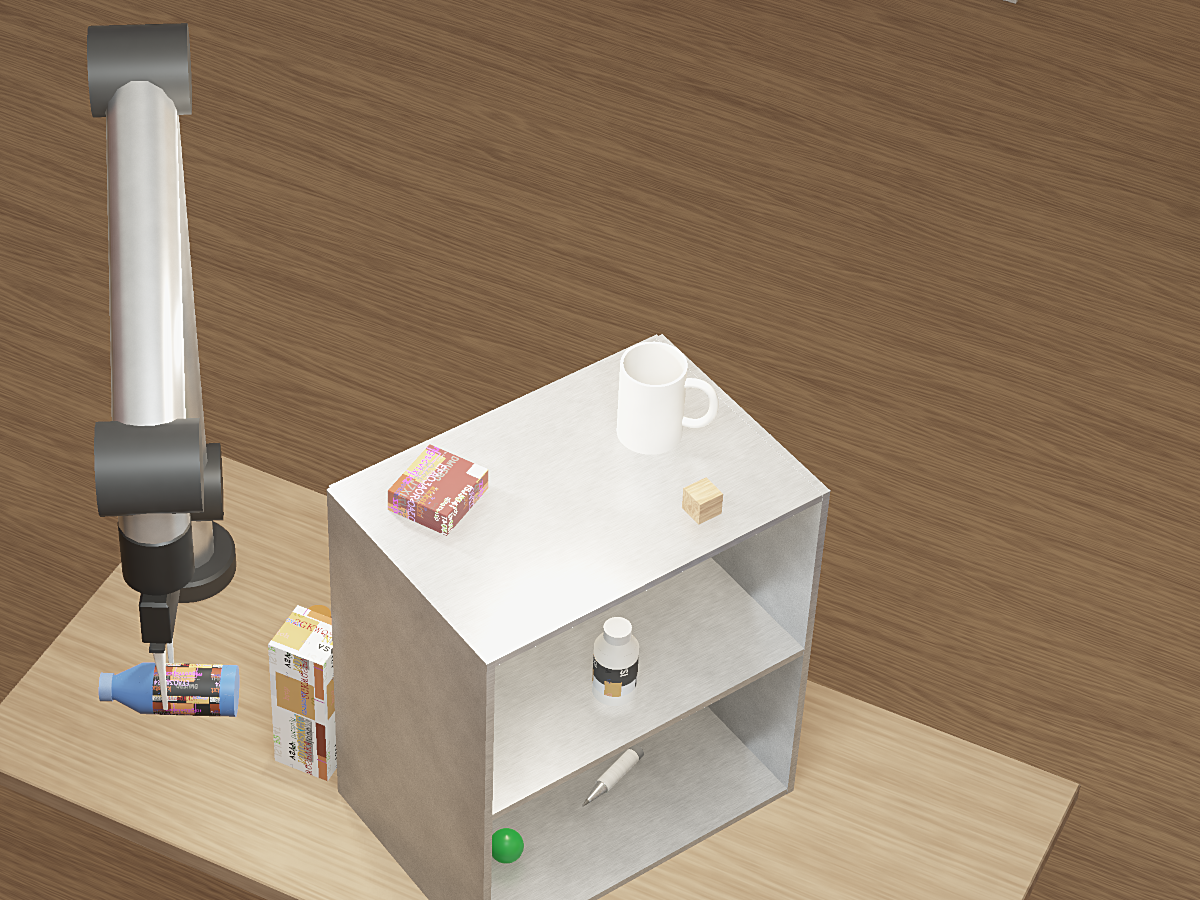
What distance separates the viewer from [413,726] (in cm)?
327.8

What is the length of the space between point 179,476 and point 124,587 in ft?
2.709

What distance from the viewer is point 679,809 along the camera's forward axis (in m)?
3.542

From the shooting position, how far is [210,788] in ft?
11.657

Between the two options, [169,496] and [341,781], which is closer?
[169,496]

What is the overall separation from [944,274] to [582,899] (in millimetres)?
2106

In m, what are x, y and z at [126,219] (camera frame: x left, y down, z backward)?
(0.472, -0.230, -3.078)

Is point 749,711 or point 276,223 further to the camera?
point 276,223

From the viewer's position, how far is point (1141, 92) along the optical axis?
5.684 meters

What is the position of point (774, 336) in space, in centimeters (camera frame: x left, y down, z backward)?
(-29.2, -19.0, -516.3)

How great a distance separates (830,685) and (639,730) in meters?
1.331

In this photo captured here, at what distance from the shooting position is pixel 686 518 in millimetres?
3204

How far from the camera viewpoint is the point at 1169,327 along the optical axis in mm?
5215

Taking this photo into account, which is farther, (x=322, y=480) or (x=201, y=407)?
(x=322, y=480)

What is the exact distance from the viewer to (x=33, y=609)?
15.286 ft

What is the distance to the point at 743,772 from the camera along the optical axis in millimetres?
3585

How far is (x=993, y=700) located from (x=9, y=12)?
7.727 ft
